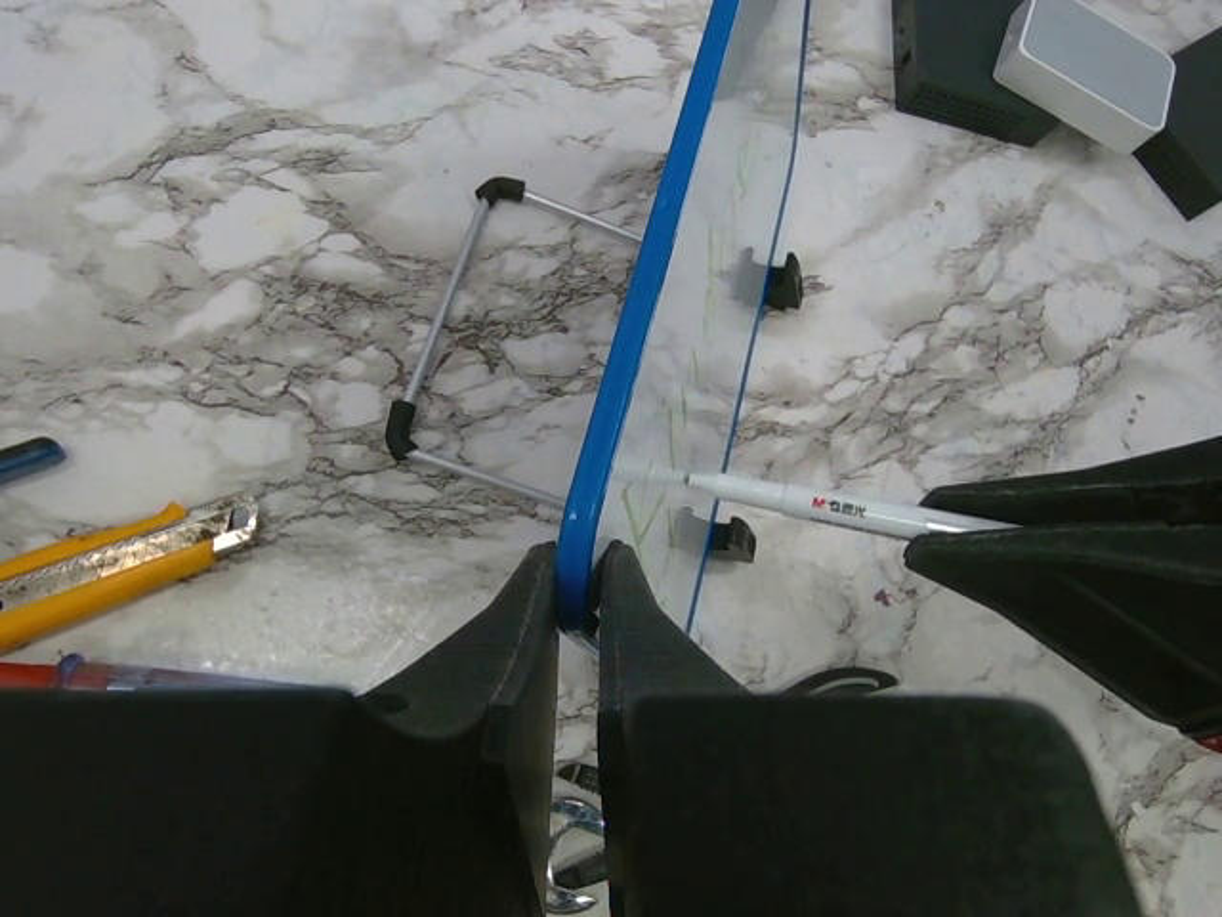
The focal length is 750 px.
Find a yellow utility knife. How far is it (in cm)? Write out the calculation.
Location: (62, 583)
Edges: (108, 530), (136, 597)
Apparent span = √((136 − 108)² + (597 − 530)²) = 73 px
Actual span ≈ 2.9 cm
Distance = focal length × actual span / apparent span = 750 × 2.9 / 73 = 29.8 cm
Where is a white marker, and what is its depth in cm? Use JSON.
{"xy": [892, 520], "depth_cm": 20.9}
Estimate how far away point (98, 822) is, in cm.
3.1
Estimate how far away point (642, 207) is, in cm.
39.7
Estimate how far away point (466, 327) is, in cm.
35.5
